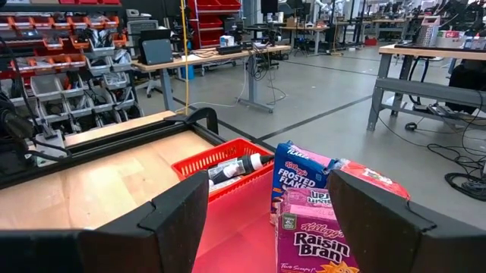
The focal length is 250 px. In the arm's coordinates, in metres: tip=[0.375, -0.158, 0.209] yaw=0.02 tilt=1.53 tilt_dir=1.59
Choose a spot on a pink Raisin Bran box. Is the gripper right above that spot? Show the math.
Pink Raisin Bran box: pixel (313, 247)
Where the gripper would land: below the image
Offset right in the image ≈ 0.043 m
Offset up in the image ≈ 0.066 m
Image right, in the arm's axes = (cos(yaw), sin(yaw)) = (cos(0.02), sin(0.02)) = (1.000, 0.020)
Image up, in the arm's axes = (-sin(yaw), cos(yaw)) = (-0.020, 1.000)
Move = offset right × image right + offset up × image up = 0.043 × (1.000, 0.020) + 0.066 × (-0.020, 1.000) = (0.042, 0.067) m
New position = tip + move = (0.375, -0.158) + (0.042, 0.067) = (0.417, -0.091) m
Distance to move = √(0.042² + 0.067²) = 0.079 m
Lined up (within 0.02 m)? 0.079 ≥ 0.02, so no
